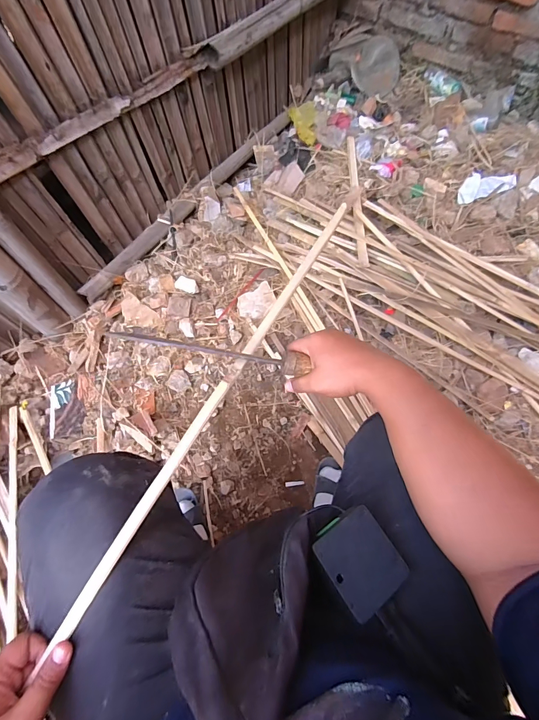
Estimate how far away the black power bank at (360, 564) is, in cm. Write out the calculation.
Edge pixels: (332, 521), (387, 601)
Real span ~ 9.4 cm
Span in pixels = sqrt((387 - 332)**2 + (601 - 521)**2) = 97 px
Focal length ~ 360 px
Distance = focal length * real span / span in pixels = 360 * 9.4 / 97 = 34.9 cm
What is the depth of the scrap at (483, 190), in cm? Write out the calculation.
Edge pixels: (456, 196), (516, 175)
Real span ~ 19.2 cm
Span in pixels = sqrt((516 - 456)**2 + (196 - 175)**2) = 64 px
Distance = focal length * real span / span in pixels = 360 * 19.2 / 64 = 108.0 cm
